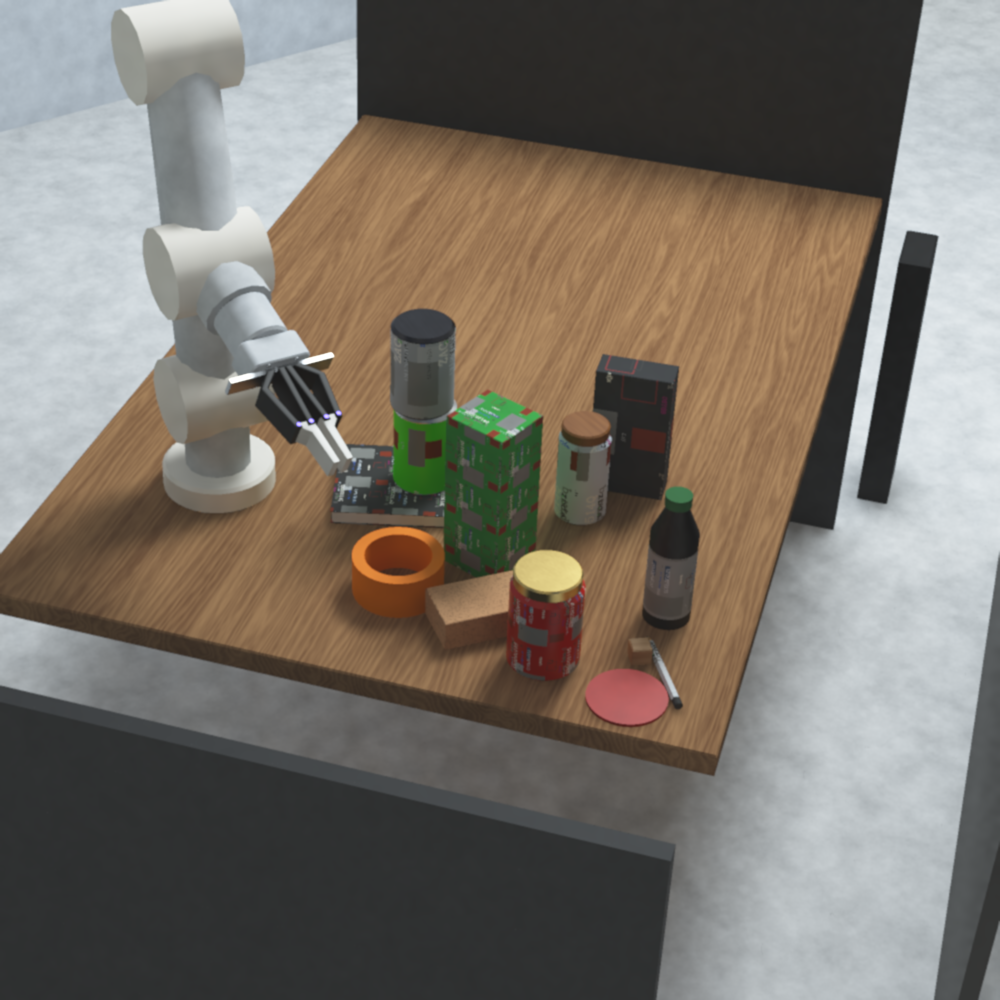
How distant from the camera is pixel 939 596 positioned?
128.66 inches

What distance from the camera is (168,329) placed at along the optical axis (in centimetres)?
386.1

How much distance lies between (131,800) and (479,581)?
535 mm

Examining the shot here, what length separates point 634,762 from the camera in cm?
292.3

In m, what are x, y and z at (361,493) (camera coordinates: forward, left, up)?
(2.336, 0.164, 0.008)

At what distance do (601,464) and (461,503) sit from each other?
7.26 inches

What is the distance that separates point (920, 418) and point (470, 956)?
2170 mm

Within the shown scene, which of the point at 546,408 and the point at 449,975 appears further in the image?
the point at 546,408

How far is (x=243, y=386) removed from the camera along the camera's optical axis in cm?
202.8

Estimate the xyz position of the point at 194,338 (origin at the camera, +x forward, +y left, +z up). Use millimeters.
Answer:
(2219, 344, 182)

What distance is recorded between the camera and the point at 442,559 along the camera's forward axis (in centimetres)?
218.8

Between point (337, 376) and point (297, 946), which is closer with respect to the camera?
point (297, 946)

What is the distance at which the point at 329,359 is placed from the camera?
81.91 inches

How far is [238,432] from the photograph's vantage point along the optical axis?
90.49 inches

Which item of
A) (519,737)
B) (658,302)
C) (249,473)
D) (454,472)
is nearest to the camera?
(454,472)

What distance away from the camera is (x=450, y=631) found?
2.124 meters

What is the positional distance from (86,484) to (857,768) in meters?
1.246
